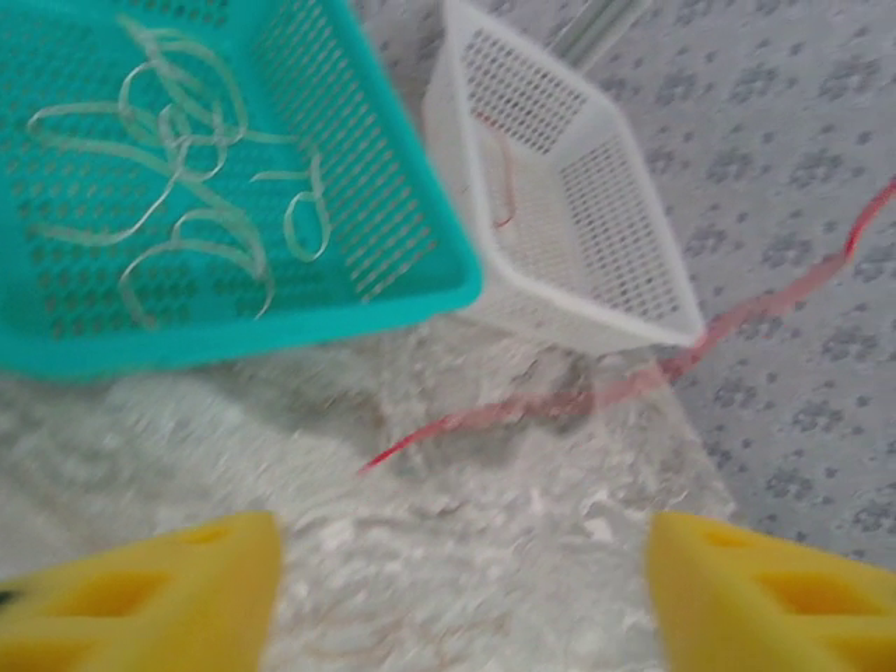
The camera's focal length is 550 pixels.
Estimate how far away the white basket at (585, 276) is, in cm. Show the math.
Physical span: about 34.1 cm
Edges: (521, 37), (591, 353)
Span in pixels = sqrt((591 - 521)^2 + (353 - 37)^2) = 324 px
Distance = focal length * physical span / span in pixels = 550 * 34.1 / 324 = 57.9 cm
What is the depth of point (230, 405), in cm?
32.4
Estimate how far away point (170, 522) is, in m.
0.277
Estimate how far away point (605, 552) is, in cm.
44.8
